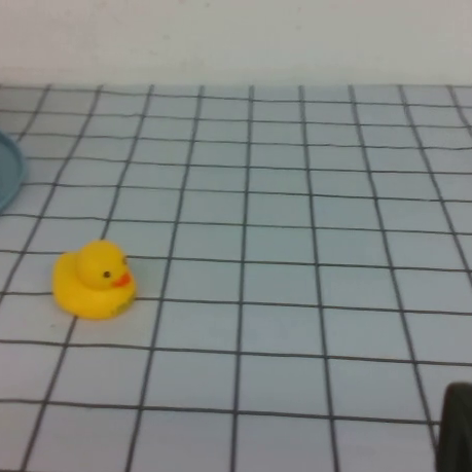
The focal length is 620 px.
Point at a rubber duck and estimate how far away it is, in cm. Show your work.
Pixel: (93, 278)
Edges: (55, 296), (129, 269)
Apparent span = √((129 - 55)² + (296 - 269)²) = 79 px
True span ≈ 4.3 cm
Distance = focal length · true span / apparent span = 620 · 4.3 / 79 = 33.7 cm
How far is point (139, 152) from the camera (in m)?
0.468
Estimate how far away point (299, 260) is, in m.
0.381
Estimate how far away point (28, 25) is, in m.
0.514
